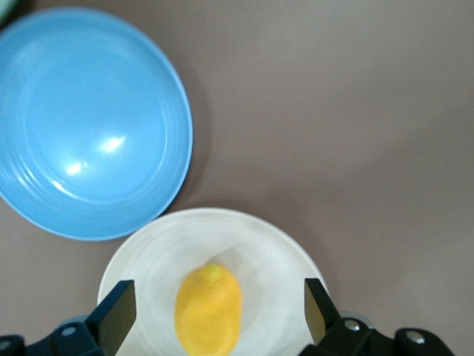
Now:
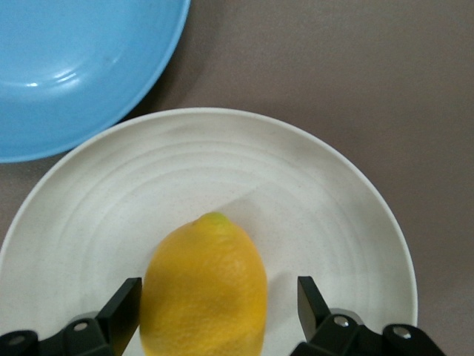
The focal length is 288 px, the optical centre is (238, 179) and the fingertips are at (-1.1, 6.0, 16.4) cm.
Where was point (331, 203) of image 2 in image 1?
[281, 251]
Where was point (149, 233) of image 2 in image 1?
[177, 270]
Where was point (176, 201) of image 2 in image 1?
[191, 252]
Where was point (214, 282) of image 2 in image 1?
[209, 303]
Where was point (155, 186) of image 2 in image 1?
[179, 244]
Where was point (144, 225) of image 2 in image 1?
[174, 266]
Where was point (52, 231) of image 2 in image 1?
[122, 275]
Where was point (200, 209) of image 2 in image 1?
[205, 256]
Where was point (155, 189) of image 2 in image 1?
[179, 246]
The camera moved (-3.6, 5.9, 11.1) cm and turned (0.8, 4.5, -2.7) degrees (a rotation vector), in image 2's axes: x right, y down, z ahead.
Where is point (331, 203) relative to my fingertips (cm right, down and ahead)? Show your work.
Match in image 1: (281, 251)
Lens distortion: small
Corrected for the turn = (281, 251) rotated by (-0.8, -4.5, 2.7) degrees = (255, 256)
Disparity in x = 255 - 331 = -76 px
Pixels from centre = 255 - 238 = 17 px
Depth = (focal length · move right - pixels from centre · move ahead) / disparity = (288 · (-3.6) - 17 · 11.1) / (-76) = (-1036.8 - 188.7) / (-76) = -1225.5 / (-76) = 16.1 cm
Right of the camera = (x - centre x) · depth / focal length = (331 - 238) · 16.1 / 288 = 5.2 cm
Down from the camera = (y - centre y) · depth / focal length = (203 - 179) · 16.1 / 288 = 1.3 cm
From the fingertips = (right, down, depth) - fingertips = (5.2, 1.3, 16.1) - (-1.1, 6.0, 16.4) = (6.3, -4.7, -0.3) cm
If I closed now, would that point be between the fingertips? no
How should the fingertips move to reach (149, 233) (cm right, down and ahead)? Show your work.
Match in image 1: (177, 270)
Lens distortion: small
Corrected for the turn = (177, 270) rotated by (-0.8, -4.5, 2.7) degrees = (148, 273)
Disparity in y = 273 - 233 = 40 px
Pixels from centre = 273 - 179 = 94 px
Depth = (focal length · move down - pixels from centre · move ahead) / disparity = (288 · 5.9 - 94 · 11.1) / 40 = (1699.2 - 1043.4) / 40 = 655.8 / 40 = 16.4 cm
Right of the camera = (x - centre x) · depth / focal length = (149 - 238) · 16.4 / 288 = -5.1 cm
Down from the camera = (y - centre y) · depth / focal length = (233 - 179) · 16.4 / 288 = 3.1 cm
From the fingertips = (right, down, depth) - fingertips = (-5.1, 3.1, 16.4) - (-1.1, 6.0, 16.4) = (-4.0, -2.9, 0.0) cm
If I closed now, would that point be between the fingertips? no
